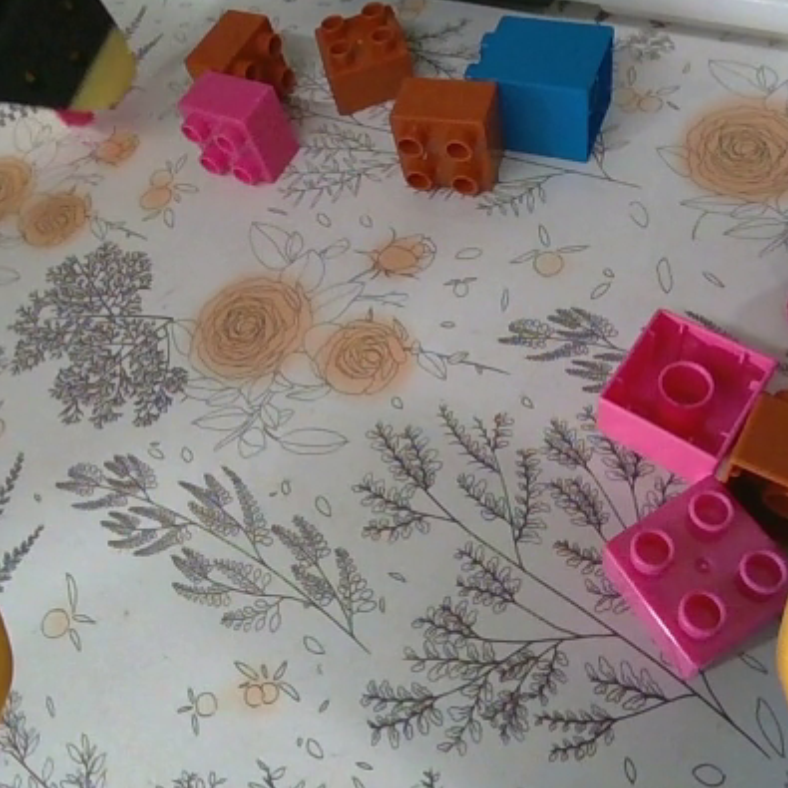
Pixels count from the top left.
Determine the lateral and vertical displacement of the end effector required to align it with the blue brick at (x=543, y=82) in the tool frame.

right: 5.0 cm and up: 4.0 cm

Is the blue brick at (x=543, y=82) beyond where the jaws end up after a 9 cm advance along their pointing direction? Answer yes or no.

yes

